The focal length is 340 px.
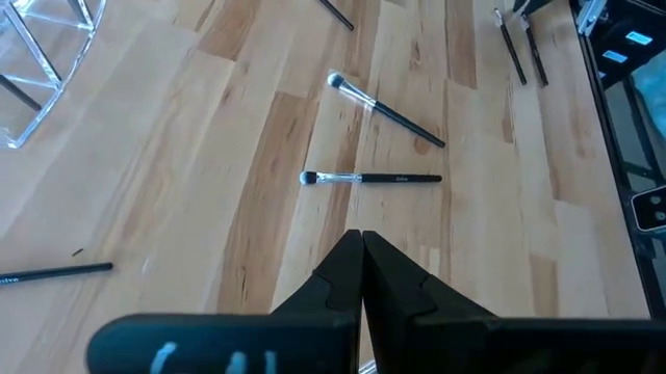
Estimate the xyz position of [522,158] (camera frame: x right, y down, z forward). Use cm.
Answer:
(20.6, -3.5, 36.8)

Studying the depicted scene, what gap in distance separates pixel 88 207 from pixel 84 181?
2.1 centimetres

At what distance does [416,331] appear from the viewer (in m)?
0.06

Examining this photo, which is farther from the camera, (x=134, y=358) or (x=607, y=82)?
(x=607, y=82)

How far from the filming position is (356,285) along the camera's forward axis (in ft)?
0.23

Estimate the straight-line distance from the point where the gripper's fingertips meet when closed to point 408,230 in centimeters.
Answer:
19.3

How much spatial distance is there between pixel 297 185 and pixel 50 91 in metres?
0.20

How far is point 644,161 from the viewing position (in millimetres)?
1632

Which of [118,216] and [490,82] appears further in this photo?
[490,82]

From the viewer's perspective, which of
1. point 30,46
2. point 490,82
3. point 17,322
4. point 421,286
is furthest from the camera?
point 490,82

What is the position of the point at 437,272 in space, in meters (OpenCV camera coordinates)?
(0.086, 0.069, 0.284)

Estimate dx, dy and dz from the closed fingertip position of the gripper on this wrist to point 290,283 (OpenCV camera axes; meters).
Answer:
(-0.043, 0.049, 0.140)

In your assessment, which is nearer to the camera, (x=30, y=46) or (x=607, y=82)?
(x=30, y=46)

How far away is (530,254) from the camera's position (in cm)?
31.7

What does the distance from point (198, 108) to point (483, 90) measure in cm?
31.7

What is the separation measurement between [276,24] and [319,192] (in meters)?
0.20

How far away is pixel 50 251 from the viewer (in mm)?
218

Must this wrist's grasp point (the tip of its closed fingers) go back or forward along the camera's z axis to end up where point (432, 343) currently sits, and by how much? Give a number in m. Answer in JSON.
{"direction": "back", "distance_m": 0.057}

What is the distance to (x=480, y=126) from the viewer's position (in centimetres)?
37.2

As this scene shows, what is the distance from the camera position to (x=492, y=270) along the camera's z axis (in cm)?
29.9

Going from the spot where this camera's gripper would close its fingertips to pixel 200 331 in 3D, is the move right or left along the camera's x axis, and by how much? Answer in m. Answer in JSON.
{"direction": "left", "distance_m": 0.024}

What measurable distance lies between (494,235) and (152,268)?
0.945ft

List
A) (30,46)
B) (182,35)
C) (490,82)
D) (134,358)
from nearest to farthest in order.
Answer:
(134,358), (30,46), (182,35), (490,82)

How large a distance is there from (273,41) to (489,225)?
0.929 ft

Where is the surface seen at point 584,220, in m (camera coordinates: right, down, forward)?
(0.262, 0.032, 0.352)

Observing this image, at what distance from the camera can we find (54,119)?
25.5 centimetres

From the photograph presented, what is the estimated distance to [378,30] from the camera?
0.40m
